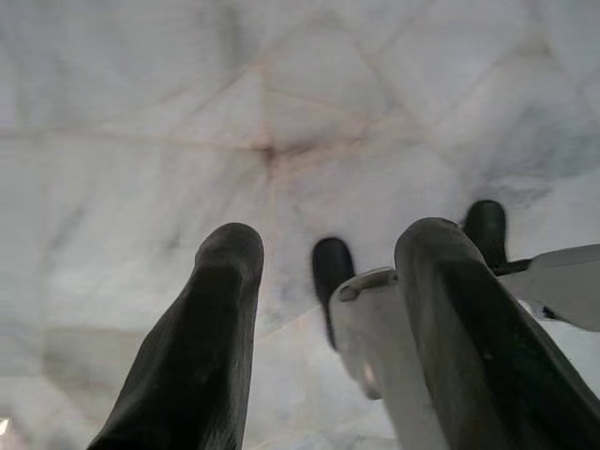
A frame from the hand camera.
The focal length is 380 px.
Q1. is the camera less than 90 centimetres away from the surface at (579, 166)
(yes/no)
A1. Yes

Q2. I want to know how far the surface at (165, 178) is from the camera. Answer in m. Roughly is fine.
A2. 0.59 metres

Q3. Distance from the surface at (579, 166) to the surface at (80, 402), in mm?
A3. 911 millimetres

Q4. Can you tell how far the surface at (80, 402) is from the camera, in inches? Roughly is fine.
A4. 25 inches

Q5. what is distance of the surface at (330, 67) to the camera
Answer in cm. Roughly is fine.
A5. 58 centimetres

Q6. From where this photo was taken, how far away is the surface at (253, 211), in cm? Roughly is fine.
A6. 60 centimetres

